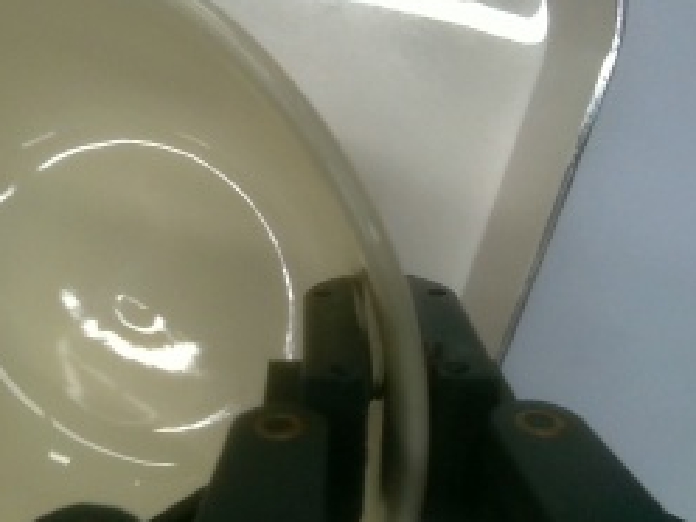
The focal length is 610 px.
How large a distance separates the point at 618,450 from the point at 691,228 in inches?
2.41

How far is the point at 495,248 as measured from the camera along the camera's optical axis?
14.9 centimetres

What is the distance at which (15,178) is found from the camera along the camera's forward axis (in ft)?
0.45

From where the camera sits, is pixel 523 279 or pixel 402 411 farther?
pixel 523 279

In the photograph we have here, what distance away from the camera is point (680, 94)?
0.14m

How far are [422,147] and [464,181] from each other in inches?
0.50

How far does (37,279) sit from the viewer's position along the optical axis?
14.5 cm

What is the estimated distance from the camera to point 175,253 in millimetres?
139

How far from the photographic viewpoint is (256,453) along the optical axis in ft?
0.21

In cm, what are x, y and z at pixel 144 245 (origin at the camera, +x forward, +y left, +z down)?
(13.9, 4.7, -0.3)

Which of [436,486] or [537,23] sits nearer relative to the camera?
[436,486]

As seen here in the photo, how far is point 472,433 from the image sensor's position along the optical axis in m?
0.07

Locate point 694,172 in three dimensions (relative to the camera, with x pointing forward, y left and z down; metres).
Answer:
(0.146, -0.081, -0.020)

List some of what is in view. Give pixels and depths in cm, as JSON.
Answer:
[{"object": "small square white plate", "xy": [554, 116], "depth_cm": 14.2}, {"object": "cream bowl", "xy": [7, 298], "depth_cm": 14.7}]

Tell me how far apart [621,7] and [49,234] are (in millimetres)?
139

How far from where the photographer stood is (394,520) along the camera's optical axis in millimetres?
77

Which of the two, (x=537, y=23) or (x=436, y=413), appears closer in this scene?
(x=436, y=413)

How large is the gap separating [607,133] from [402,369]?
0.311 feet
